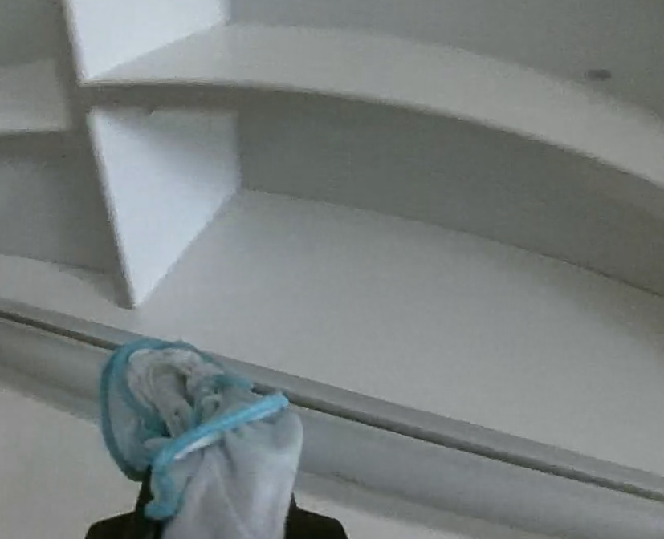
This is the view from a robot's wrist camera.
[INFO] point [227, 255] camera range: 329mm.
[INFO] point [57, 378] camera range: 235mm.
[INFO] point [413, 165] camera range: 352mm.
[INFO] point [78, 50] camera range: 181mm.
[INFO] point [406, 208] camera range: 372mm.
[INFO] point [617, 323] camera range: 328mm.
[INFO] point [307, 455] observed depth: 219mm.
